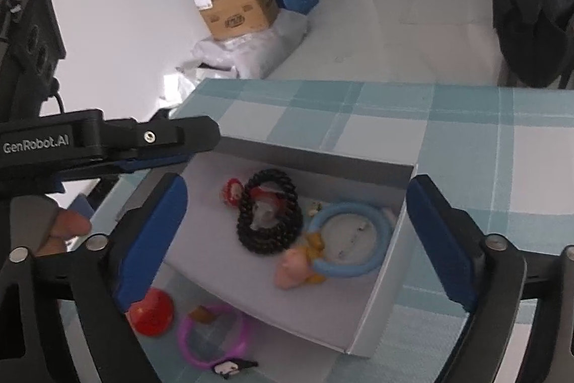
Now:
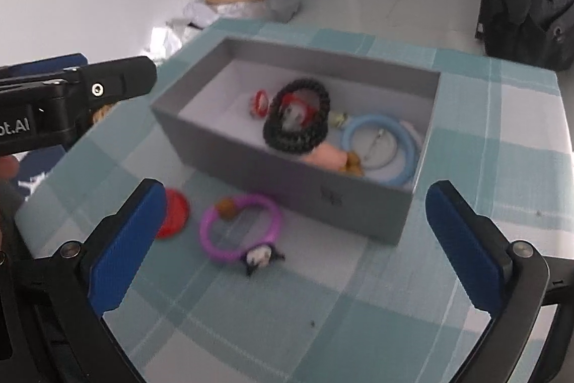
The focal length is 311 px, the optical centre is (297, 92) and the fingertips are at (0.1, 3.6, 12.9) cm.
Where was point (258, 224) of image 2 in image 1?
[233, 332]
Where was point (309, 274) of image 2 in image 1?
[282, 382]
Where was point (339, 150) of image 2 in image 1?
[308, 247]
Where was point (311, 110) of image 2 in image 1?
[282, 202]
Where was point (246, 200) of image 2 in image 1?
[220, 308]
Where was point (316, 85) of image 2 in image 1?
[282, 178]
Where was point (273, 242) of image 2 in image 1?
[240, 356]
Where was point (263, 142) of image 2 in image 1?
[237, 239]
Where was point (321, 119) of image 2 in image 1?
[291, 213]
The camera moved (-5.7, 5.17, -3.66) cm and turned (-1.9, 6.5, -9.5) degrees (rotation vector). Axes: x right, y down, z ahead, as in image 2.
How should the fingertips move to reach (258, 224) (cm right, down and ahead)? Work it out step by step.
Same point in image 1: (233, 332)
Lens distortion: too large to triangulate
Depth by eye ≈ 18.9 cm
Right of the camera ≈ -2.5 cm
Down from the camera ≈ 8.7 cm
Offset = (right, down, depth) − fingertips = (-2.5, 8.7, 18.9) − (0.1, 3.6, 12.9) = (-2.6, 5.1, 6.0) cm
Between the fingers? no
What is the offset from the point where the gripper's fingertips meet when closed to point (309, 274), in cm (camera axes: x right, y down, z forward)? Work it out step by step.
Same point in image 1: (282, 382)
Lens distortion: too large to triangulate
Depth by eye ≈ 15.8 cm
Right of the camera ≈ 0.7 cm
Down from the camera ≈ 10.6 cm
Offset = (right, down, depth) − fingertips = (0.7, 10.6, 15.8) − (0.1, 3.6, 12.9) = (0.6, 7.0, 2.9) cm
Between the fingers? no
